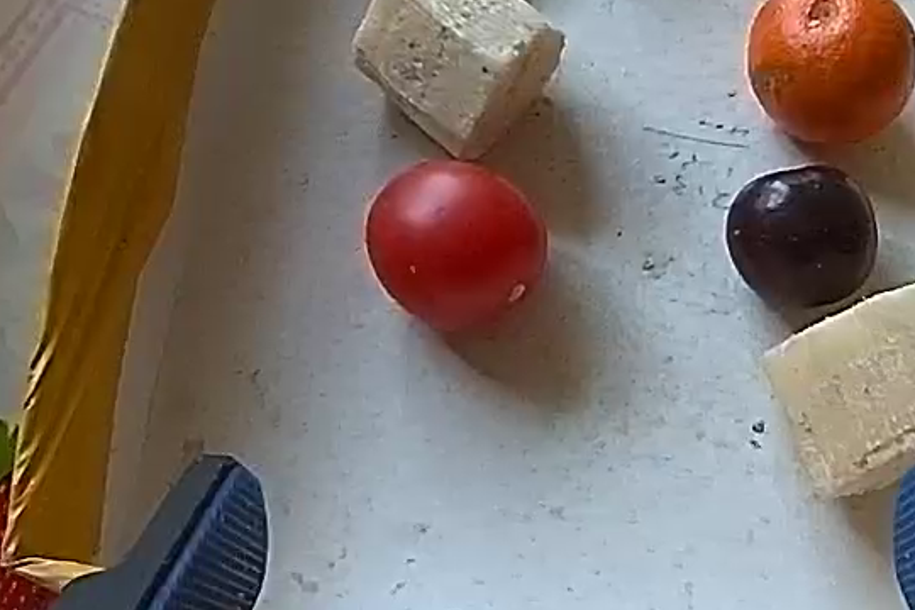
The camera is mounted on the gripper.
Input: In three-dimensional space, how far apart are the red tomato at (454, 239) and the shallow yellow-rimmed tray at (576, 492)?
(a) 15 cm
(b) 5 cm
(c) 11 cm
(d) 7 cm
Output: b
Input: Can you tell whether the red tomato at (454, 239) is broader than 4 cm?
(a) No
(b) Yes
Output: a
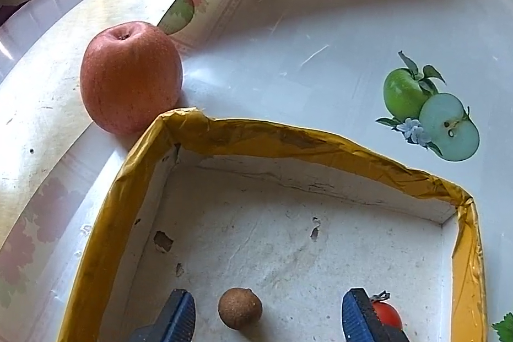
Input: In three-dimensional space, how far apart are the small brown round fruit at (239, 308) and the large apple at (133, 69)?
(a) 14 cm
(b) 27 cm
Output: a
Input: Can you tell whether the small brown round fruit at (239, 308) is broader than 0.9 cm?
(a) Yes
(b) No
Output: a
